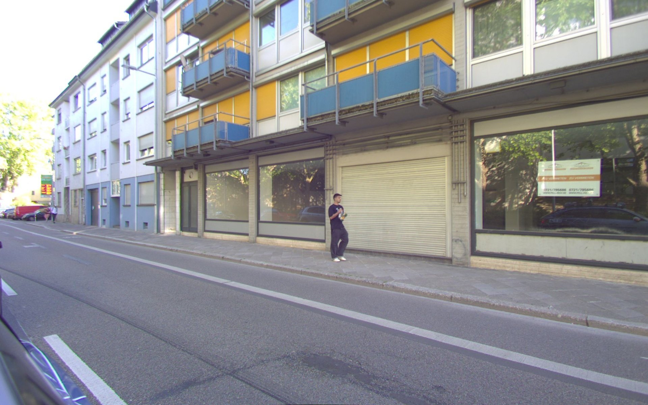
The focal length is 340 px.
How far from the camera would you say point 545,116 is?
689 cm

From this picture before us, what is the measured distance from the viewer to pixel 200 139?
13126 millimetres

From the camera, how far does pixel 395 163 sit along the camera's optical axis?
9.17m

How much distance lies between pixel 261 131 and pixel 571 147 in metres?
10.9

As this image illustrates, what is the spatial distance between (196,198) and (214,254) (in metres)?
6.17

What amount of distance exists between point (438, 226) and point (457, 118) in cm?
258

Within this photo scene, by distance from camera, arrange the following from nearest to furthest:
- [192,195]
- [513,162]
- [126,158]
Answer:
[513,162] < [192,195] < [126,158]

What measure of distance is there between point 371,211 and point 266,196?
207 inches

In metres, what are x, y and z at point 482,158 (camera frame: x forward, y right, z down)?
(8.23, 4.00, -1.02)

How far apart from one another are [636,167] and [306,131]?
47.7 feet

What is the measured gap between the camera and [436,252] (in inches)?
331

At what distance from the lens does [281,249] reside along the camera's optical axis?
1157 centimetres

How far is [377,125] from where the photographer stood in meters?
9.30

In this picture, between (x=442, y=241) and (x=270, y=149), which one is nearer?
(x=442, y=241)

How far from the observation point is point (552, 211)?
17.7 metres

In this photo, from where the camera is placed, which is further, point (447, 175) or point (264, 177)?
point (264, 177)

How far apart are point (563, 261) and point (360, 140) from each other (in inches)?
219

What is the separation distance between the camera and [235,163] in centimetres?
1411

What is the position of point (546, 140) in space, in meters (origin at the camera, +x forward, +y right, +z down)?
(8.18, 5.54, -1.44)

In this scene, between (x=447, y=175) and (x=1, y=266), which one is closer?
(x=447, y=175)

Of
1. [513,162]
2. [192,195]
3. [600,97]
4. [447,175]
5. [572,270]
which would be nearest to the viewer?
[600,97]

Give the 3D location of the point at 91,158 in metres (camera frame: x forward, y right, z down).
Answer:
(28.07, -18.91, -3.51)

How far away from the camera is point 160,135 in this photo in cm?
1866
